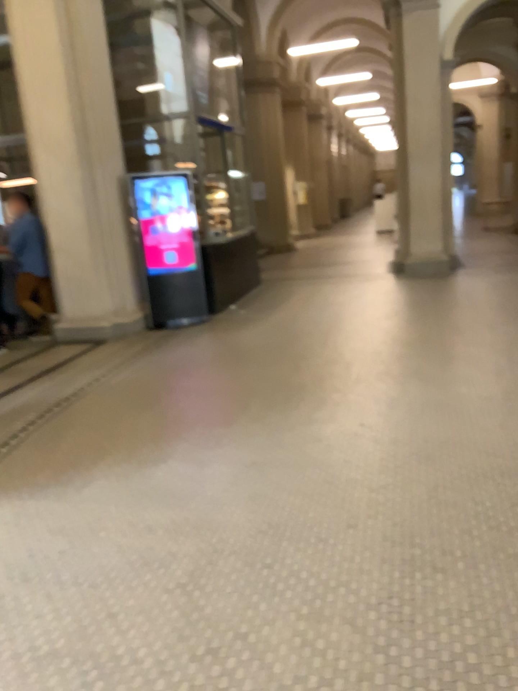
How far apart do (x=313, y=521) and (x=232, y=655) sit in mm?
840

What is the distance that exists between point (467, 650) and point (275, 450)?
1710 mm

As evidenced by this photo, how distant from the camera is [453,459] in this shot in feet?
10.2

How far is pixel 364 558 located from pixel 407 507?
442mm

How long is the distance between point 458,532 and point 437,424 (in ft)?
3.86

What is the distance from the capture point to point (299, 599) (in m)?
2.13

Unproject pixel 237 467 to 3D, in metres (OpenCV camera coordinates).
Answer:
(-0.13, 0.69, 3.25)

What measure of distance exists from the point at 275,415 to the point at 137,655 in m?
2.15

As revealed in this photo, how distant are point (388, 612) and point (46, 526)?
5.52 feet

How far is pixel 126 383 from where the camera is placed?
4977mm

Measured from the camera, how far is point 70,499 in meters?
3.06

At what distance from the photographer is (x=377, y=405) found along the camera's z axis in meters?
3.95

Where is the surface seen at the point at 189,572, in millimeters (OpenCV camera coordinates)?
(-288, 927, 2352)

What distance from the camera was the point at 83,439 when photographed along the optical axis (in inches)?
152

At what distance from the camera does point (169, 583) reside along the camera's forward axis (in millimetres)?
2295

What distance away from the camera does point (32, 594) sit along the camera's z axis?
231cm

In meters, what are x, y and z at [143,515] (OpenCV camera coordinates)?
(-0.57, 0.84, 2.82)

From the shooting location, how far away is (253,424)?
3850 millimetres
